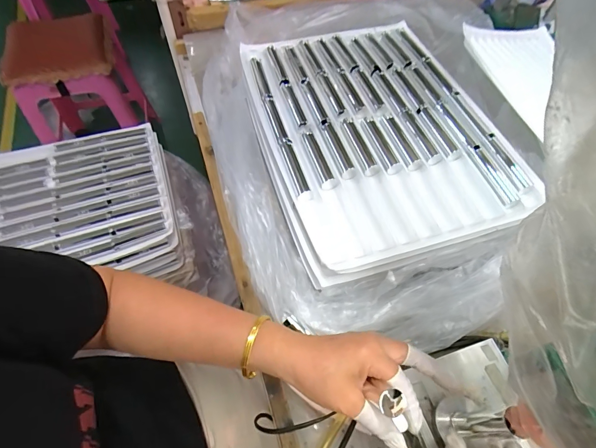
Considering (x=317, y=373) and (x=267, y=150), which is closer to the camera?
(x=317, y=373)

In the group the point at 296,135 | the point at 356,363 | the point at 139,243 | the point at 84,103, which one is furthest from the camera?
the point at 84,103

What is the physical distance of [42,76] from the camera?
982mm

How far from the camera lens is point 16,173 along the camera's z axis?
0.666 m

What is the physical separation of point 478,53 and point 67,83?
43.60 inches

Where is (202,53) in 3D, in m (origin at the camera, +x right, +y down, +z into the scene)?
(-0.207, -0.369, 0.731)

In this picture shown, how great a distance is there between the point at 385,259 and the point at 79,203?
1.891 ft

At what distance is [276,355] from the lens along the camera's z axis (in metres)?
0.296

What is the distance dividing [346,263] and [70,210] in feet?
1.777

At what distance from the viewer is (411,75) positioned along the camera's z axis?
54.9cm

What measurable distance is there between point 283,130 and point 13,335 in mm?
359

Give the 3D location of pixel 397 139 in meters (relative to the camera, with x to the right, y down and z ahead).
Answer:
(0.145, -0.124, 0.493)

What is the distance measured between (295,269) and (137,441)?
0.242 meters

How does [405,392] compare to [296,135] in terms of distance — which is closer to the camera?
[405,392]

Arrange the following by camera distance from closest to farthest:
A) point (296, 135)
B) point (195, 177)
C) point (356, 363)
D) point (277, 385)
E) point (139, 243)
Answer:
point (356, 363) → point (277, 385) → point (296, 135) → point (139, 243) → point (195, 177)

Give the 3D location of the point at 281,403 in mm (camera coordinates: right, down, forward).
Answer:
(-18, 192, 362)

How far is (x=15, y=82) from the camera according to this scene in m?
0.973

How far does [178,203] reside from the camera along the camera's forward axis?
0.796 metres

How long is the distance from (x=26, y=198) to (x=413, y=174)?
0.700 m

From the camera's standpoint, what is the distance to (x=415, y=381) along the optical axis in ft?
1.165

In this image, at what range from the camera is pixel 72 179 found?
0.669m

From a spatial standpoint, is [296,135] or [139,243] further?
[139,243]

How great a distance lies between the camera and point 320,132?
1.570 feet
